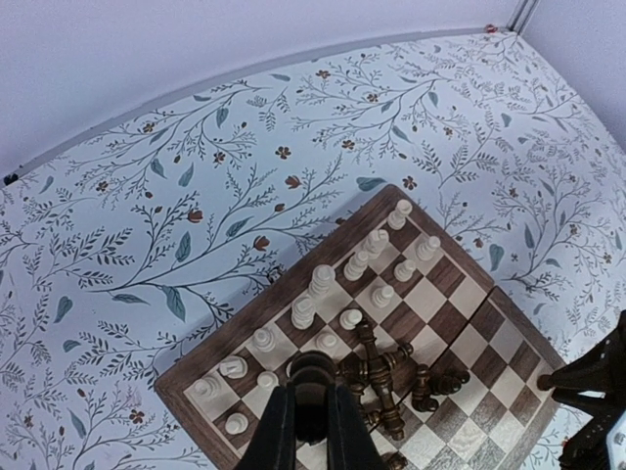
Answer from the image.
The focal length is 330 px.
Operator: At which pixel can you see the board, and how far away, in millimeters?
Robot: x=245, y=323, 258 mm
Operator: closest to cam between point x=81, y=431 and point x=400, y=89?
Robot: Point x=81, y=431
